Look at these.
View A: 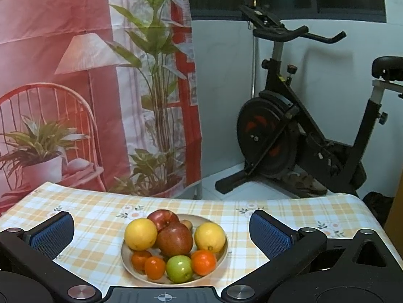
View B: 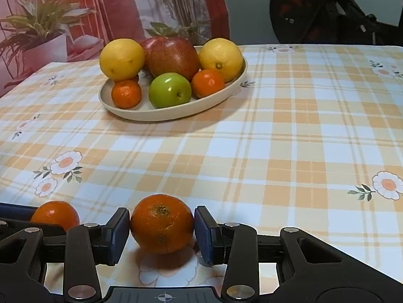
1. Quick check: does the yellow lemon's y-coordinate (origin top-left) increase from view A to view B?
no
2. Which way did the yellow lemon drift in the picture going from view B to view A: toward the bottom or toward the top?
toward the bottom
